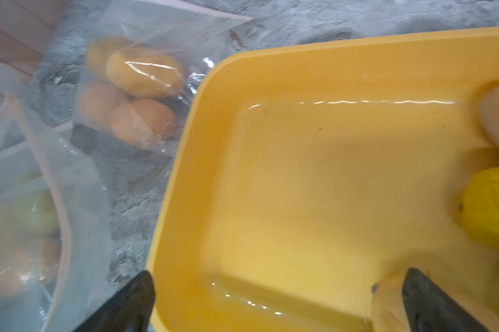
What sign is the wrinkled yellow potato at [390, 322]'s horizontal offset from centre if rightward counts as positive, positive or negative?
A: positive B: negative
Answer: A
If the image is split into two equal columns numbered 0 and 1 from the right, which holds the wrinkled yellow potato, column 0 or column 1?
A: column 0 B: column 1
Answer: A
